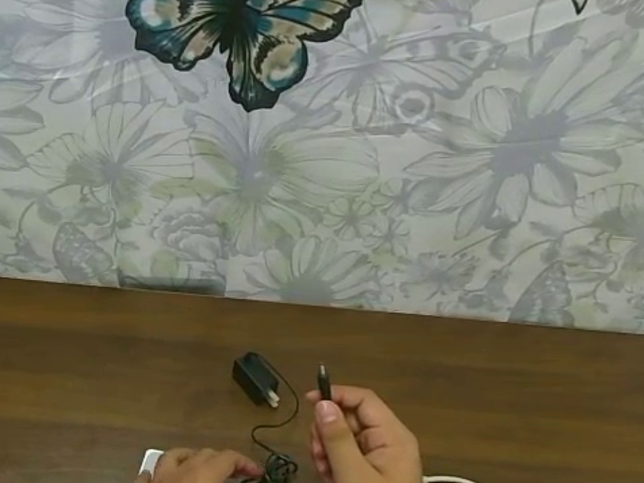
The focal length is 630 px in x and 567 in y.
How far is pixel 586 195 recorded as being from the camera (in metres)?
0.72

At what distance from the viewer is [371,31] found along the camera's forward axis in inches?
22.07

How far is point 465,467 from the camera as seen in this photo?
2.183 ft

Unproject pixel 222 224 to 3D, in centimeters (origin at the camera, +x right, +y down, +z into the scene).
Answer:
(-11.9, -2.2, 73.2)

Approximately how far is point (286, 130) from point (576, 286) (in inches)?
16.67

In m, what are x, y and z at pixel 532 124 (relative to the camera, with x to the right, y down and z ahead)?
(0.193, -0.122, 0.625)

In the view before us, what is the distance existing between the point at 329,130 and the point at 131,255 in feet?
1.04

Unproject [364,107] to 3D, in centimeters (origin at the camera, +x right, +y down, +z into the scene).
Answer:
(3.9, -14.4, 61.5)

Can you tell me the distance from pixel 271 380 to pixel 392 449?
26.5 cm

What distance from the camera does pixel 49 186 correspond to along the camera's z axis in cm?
62.6

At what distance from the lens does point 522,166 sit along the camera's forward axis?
67.2 cm

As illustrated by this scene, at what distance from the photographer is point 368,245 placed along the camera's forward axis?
0.74 meters

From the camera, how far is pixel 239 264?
74.9cm

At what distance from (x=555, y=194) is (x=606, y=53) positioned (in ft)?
0.57

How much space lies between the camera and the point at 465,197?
26.53 inches

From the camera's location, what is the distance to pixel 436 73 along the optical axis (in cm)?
58.6

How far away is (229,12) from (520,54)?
9.97 inches
